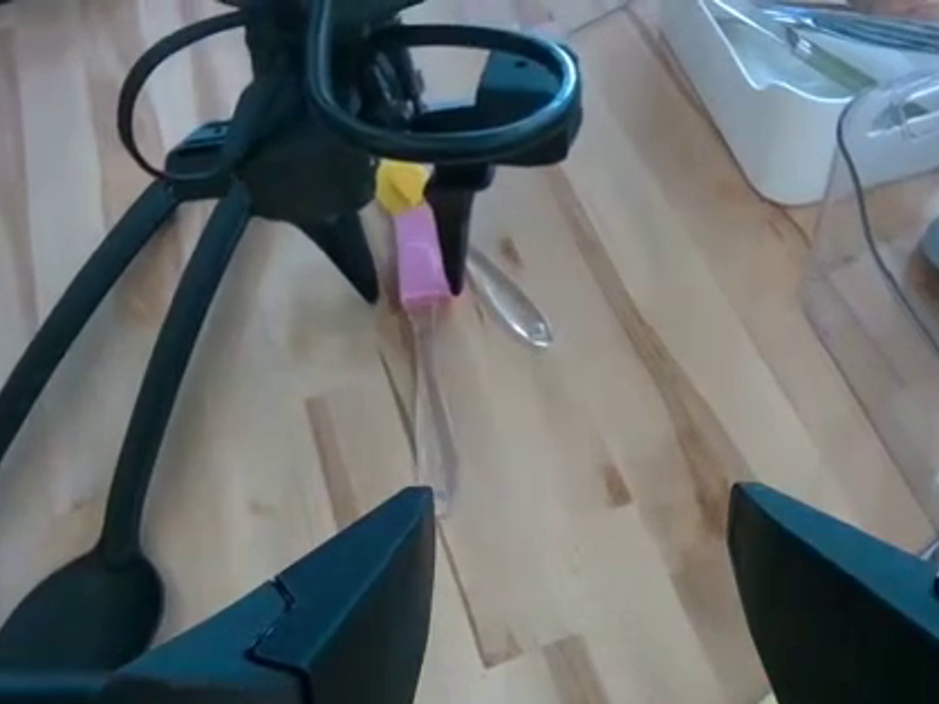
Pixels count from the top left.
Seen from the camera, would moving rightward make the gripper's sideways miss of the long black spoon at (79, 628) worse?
yes
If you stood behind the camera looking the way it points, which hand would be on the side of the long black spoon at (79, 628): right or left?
left
